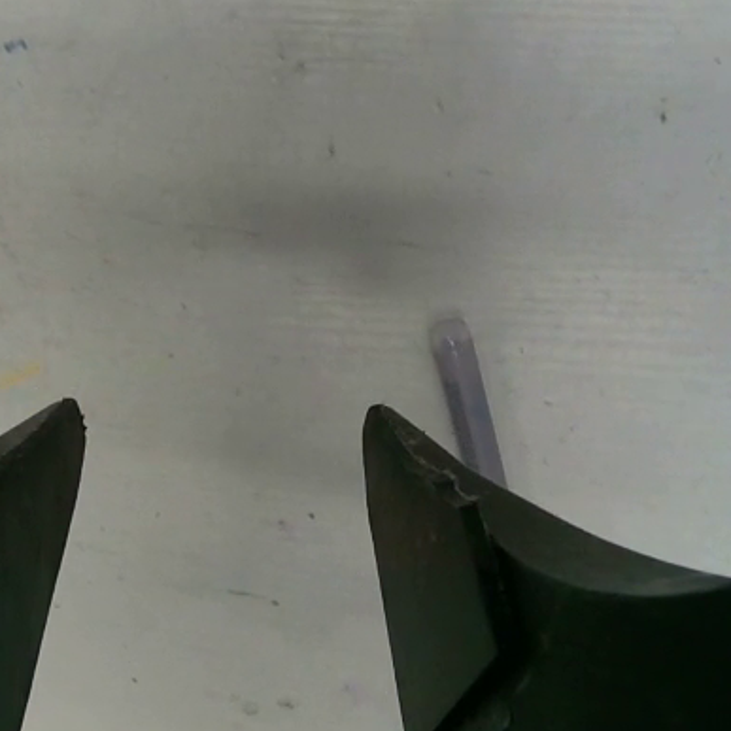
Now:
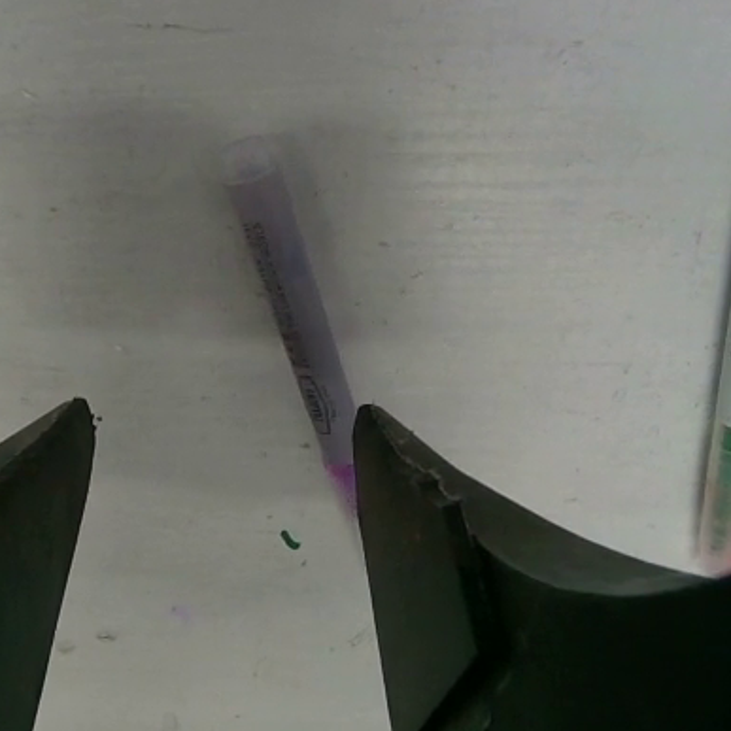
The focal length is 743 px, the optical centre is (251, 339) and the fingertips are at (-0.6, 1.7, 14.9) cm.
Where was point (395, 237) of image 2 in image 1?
[557, 398]
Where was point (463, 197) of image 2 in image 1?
[613, 373]
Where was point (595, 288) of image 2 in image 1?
[723, 450]
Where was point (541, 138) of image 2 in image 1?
[675, 334]
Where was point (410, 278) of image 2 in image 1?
[568, 429]
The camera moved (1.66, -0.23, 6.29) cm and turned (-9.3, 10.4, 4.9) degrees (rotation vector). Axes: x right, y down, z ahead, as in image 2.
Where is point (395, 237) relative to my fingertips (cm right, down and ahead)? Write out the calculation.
Match in image 1: (557, 398)
Lens distortion: small
Corrected for the turn = (557, 398) rotated by (9.3, -10.4, -4.9) degrees = (408, 258)
Parallax in y = 258 - 237 = 21 px
Pixels from centre = 258 - 339 = -81 px
Depth = (focal length × move down - pixels from centre × move ahead) / parallax = (743 × (-0.23) - (-81) × 6.29) / 21 = (-170.89 - (-509.49)) / 21 = 338.6 / 21 = 16.1 cm
Right of the camera = (x - centre x) × depth / focal length = (395 - 251) × 16.1 / 743 = 3.1 cm
Down from the camera = (y - centre y) × depth / focal length = (237 - 339) × 16.1 / 743 = -2.2 cm
Offset = (right, down, depth) - fingertips = (3.1, -2.2, 16.1) - (-0.6, 1.7, 14.9) = (3.7, -3.9, 1.2) cm
Would closing now pinch that exact spot? no
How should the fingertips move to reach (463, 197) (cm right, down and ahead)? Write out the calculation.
Match in image 1: (613, 373)
Lens distortion: small
Corrected for the turn = (613, 373) rotated by (9.3, -10.4, -4.9) degrees = (457, 230)
Parallax in y = 230 - 197 = 33 px
Pixels from centre = 230 - 339 = -109 px
Depth = (focal length × move down - pixels from centre × move ahead) / parallax = (743 × (-0.23) - (-109) × 6.29) / 33 = (-170.89 - (-685.61)) / 33 = 514.72 / 33 = 15.6 cm
Right of the camera = (x - centre x) × depth / focal length = (463 - 251) × 15.6 / 743 = 4.5 cm
Down from the camera = (y - centre y) × depth / focal length = (197 - 339) × 15.6 / 743 = -3.0 cm
Offset = (right, down, depth) - fingertips = (4.5, -3.0, 15.6) - (-0.6, 1.7, 14.9) = (5.1, -4.7, 0.7) cm
Would closing now pinch that exact spot? no
